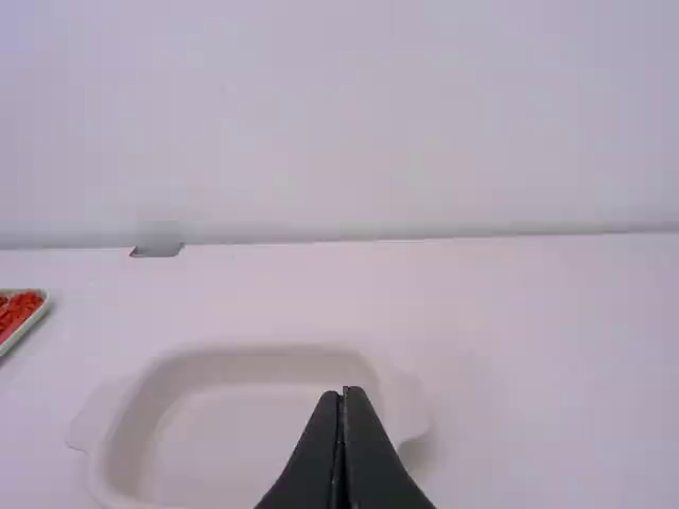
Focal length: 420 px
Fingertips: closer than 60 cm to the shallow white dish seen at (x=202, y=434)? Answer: Yes
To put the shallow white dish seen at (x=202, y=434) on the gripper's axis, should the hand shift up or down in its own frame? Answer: Down
